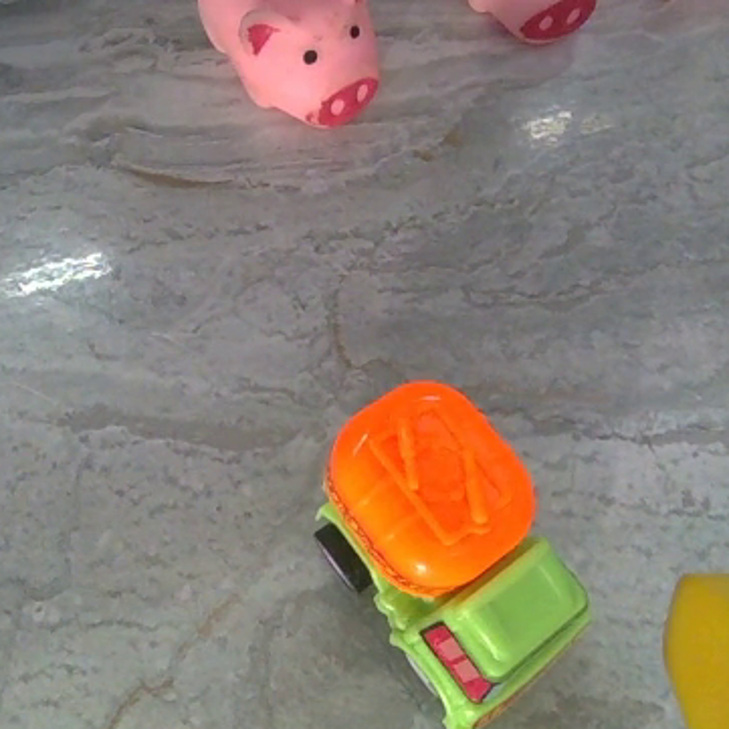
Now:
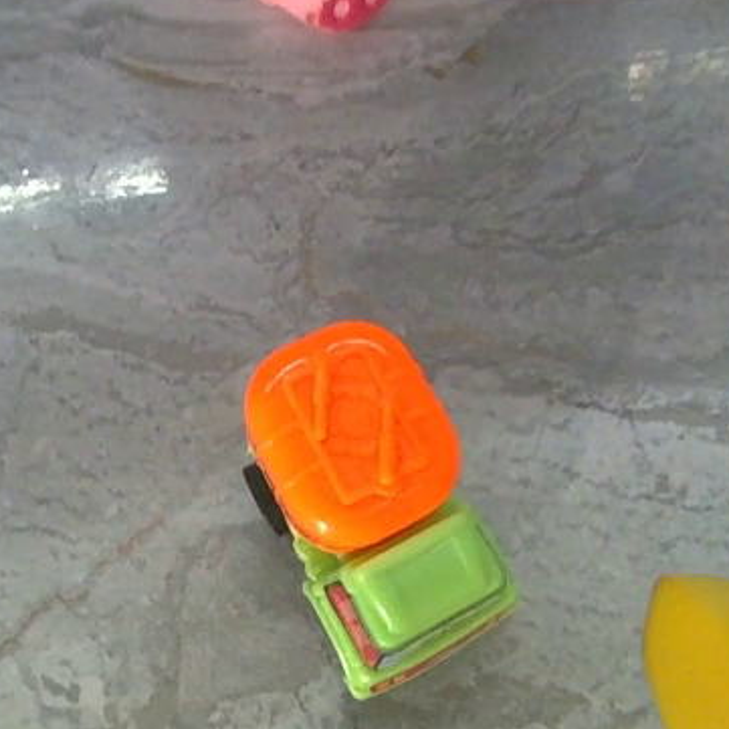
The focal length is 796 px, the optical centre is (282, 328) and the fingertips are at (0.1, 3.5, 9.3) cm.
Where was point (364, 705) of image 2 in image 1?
out of view
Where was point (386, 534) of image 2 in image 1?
[482, 569]
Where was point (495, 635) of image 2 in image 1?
[568, 659]
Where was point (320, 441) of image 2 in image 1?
[414, 491]
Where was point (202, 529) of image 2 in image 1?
[277, 598]
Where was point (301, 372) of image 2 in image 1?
[386, 432]
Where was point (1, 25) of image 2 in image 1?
[9, 144]
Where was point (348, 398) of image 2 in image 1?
[431, 450]
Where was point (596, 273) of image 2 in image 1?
[596, 318]
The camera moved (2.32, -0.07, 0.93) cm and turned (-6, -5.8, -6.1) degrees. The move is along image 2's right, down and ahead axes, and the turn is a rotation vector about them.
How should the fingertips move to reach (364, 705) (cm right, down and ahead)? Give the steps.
In image 1: out of view, so can't triangulate
Depth by eye: about 12.7 cm
Right of the camera = (x - centre x) * depth / focal length = (364 - 282) * 12.7 / 796 = 1.3 cm
Down from the camera = (y - centre y) * depth / focal length = (705 - 328) * 12.7 / 796 = 6.0 cm
From the fingertips = (right, down, depth) - fingertips = (1.3, 6.0, 12.7) - (0.1, 3.5, 9.3) = (1.2, 2.5, 3.4) cm
Would the fingertips close on that exact spot? no
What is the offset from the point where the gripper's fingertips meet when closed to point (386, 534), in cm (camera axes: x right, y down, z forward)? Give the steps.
In image 1: (482, 569)
Lens distortion: small
Corrected for the turn = (482, 569) rotated by (6, 5.8, 6.1) degrees = (541, 510)
Disparity in x = 541 - 386 = 155 px
Pixels from centre = 541 - 282 = 259 px
Depth = (focal length * move right - pixels from centre * move ahead) / disparity = (796 * 2.32 - 259 * 0.93) / 155 = (1846.72 - 240.87) / 155 = 1605.85 / 155 = 10.4 cm
Right of the camera = (x - centre x) * depth / focal length = (386 - 282) * 10.4 / 796 = 1.4 cm
Down from the camera = (y - centre y) * depth / focal length = (534 - 328) * 10.4 / 796 = 2.7 cm
From the fingertips = (right, down, depth) - fingertips = (1.4, 2.7, 10.4) - (0.1, 3.5, 9.3) = (1.3, -0.8, 1.1) cm
Would the fingertips close on that exact spot? maybe
